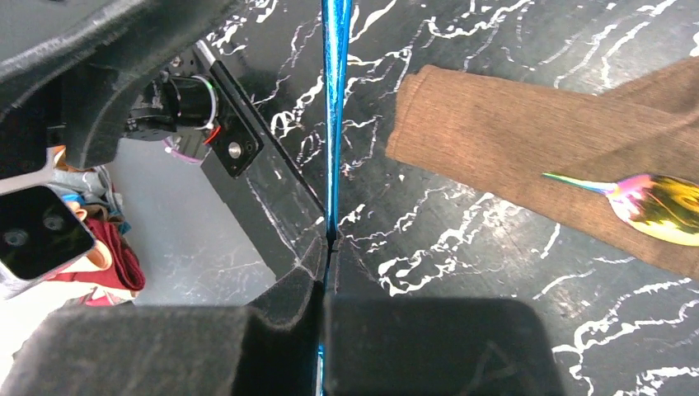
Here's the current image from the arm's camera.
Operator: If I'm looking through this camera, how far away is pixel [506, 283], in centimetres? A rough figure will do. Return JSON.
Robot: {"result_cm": 32}
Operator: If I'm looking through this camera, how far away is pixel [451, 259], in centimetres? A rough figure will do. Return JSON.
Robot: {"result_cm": 34}
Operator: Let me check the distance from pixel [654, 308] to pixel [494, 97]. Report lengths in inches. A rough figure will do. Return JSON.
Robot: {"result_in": 8}
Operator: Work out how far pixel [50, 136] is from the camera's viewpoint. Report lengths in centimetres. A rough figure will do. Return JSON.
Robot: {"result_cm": 16}
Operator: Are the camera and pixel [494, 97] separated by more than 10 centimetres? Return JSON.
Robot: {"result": true}
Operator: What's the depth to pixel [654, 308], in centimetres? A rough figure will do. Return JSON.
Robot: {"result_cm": 27}
